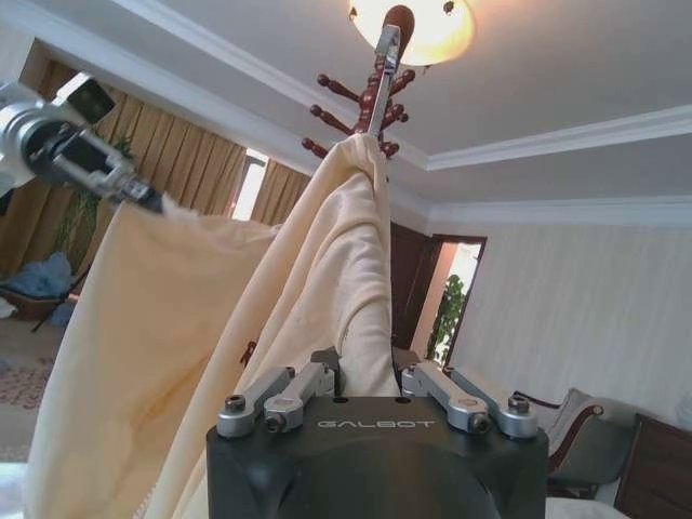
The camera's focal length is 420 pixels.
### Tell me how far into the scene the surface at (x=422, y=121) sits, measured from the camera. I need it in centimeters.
365.5

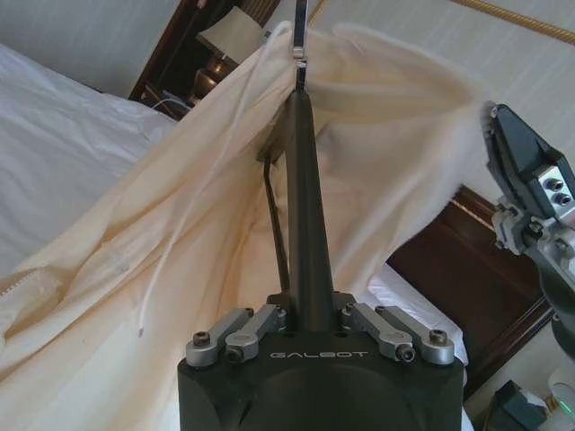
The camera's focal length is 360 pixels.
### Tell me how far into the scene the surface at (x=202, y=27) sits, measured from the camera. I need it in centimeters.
326.9

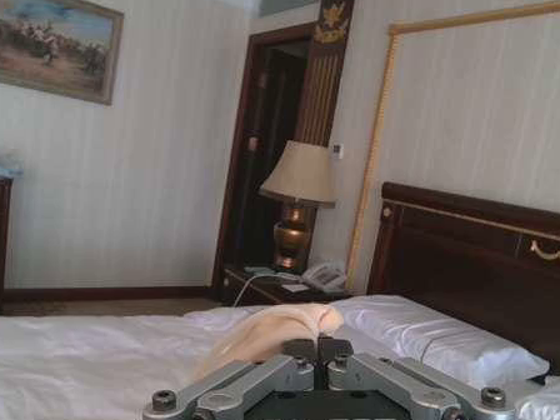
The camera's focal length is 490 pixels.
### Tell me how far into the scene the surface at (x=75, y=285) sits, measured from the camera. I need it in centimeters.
345.4

